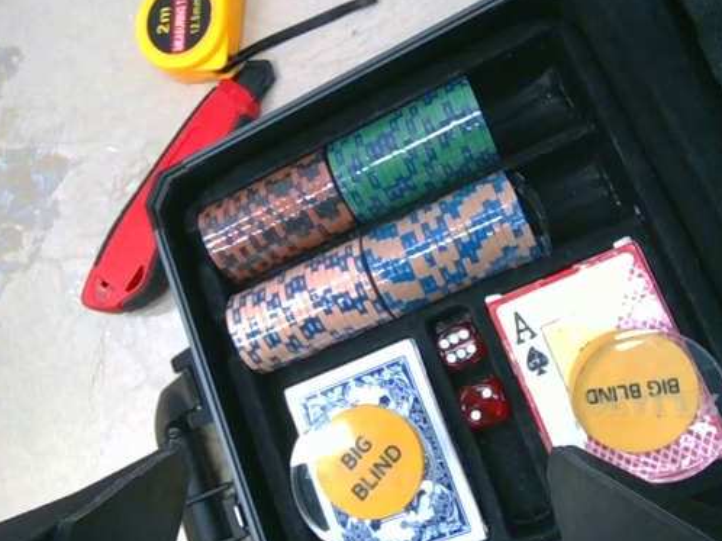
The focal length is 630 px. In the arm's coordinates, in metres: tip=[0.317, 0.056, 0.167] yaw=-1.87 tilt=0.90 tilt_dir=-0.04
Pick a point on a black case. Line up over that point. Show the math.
Black case: pixel (650, 176)
Where the gripper would land: (464, 421)
Gap right in the image ≈ 0.077 m
Gap up in the image ≈ 0.095 m
Image right, in the arm's axes = (cos(yaw), sin(yaw)) = (cos(-1.87), sin(-1.87)) = (-0.295, -0.956)
Image up, in the arm's axes = (-sin(yaw), cos(yaw)) = (0.956, -0.295)
Move = gap right · image right + gap up · image up = 0.077 · (-0.295, -0.956) + 0.095 · (0.956, -0.295) = (0.068, -0.102) m
Goal = tip + move = (0.317, 0.056) + (0.068, -0.102) = (0.385, -0.046) m
Distance to move = √(0.068² + (-0.102)²) = 0.123 m
Lined up before the move (within 0.02 m)? 0.123 ≥ 0.02, so no
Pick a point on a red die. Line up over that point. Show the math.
Red die: pixel (483, 405)
Where the gripper would land: (464, 421)
Gap right in the image ≈ 0.008 m
Gap up in the image ≈ 0.007 m
Image right, in the arm's axes = (cos(yaw), sin(yaw)) = (cos(-1.87), sin(-1.87)) = (-0.295, -0.956)
Image up, in the arm's axes = (-sin(yaw), cos(yaw)) = (0.956, -0.295)
Move = gap right · image right + gap up · image up = 0.008 · (-0.295, -0.956) + 0.007 · (0.956, -0.295) = (0.004, -0.010) m
Goal = tip + move = (0.317, 0.056) + (0.004, -0.010) = (0.321, 0.046) m
Distance to move = √(0.004² + (-0.010)²) = 0.011 m
Lined up before the move (within 0.02 m)? 0.011 < 0.02, so yes
